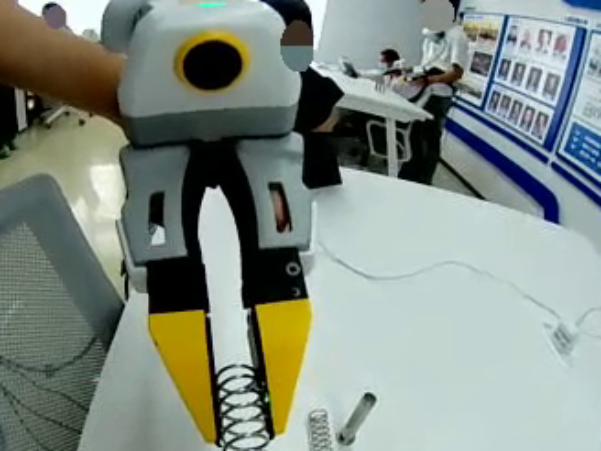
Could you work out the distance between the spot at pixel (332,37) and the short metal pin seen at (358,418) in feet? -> ~15.6 ft.
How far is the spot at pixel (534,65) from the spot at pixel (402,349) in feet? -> ~11.3 ft.
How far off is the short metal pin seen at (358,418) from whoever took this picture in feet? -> ~0.9 ft.
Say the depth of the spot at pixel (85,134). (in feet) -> ~10.3 ft.
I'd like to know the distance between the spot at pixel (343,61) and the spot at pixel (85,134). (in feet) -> ~8.2 ft.
